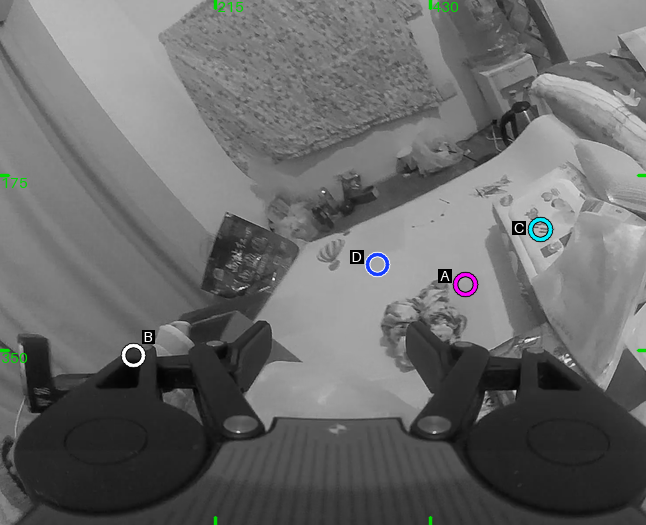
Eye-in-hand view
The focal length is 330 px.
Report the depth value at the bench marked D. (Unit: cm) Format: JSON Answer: {"result_cm": 52}
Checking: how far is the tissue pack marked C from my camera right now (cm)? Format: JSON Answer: {"result_cm": 28}
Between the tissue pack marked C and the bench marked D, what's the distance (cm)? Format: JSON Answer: {"result_cm": 28}
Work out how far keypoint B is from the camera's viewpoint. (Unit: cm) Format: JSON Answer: {"result_cm": 8}
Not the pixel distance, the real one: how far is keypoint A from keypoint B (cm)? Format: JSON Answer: {"result_cm": 38}
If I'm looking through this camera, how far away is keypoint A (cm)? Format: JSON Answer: {"result_cm": 38}
